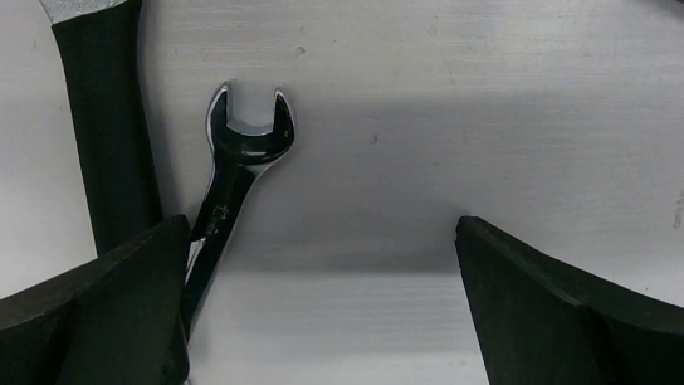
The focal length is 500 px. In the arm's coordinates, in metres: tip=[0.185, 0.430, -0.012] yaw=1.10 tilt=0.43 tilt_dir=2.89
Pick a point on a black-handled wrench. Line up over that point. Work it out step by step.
Black-handled wrench: at (97, 66)
Spot straight below the gripper: (322, 233)
Error right in the image ≈ -0.054 m
Error up in the image ≈ 0.053 m
Image right, in the arm's axes = (cos(yaw), sin(yaw)) = (cos(1.10), sin(1.10)) = (0.454, 0.891)
Image up, in the arm's axes = (-sin(yaw), cos(yaw)) = (-0.891, 0.454)
Move = error right * image right + error up * image up = -0.054 * (0.454, 0.891) + 0.053 * (-0.891, 0.454) = (-0.072, -0.024) m
New position = tip + move = (0.185, 0.430) + (-0.072, -0.024) = (0.113, 0.406) m
Length of the move = sqrt((-0.072)^2 + (-0.024)^2) = 0.076 m
Lined up before the move (within 0.02 m)? 0.076 >= 0.02, so no
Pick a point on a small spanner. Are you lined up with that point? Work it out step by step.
Small spanner: at (238, 166)
Spot straight below the gripper: (322, 233)
Error right in the image ≈ -0.023 m
Error up in the image ≈ 0.024 m
Image right, in the arm's axes = (cos(yaw), sin(yaw)) = (cos(1.10), sin(1.10)) = (0.454, 0.891)
Image up, in the arm's axes = (-sin(yaw), cos(yaw)) = (-0.891, 0.454)
Move = error right * image right + error up * image up = -0.023 * (0.454, 0.891) + 0.024 * (-0.891, 0.454) = (-0.032, -0.010) m
New position = tip + move = (0.185, 0.430) + (-0.032, -0.010) = (0.153, 0.420) m
Length of the move = sqrt((-0.032)^2 + (-0.010)^2) = 0.034 m
Lined up (within 0.02 m)? 0.034 >= 0.02, so no
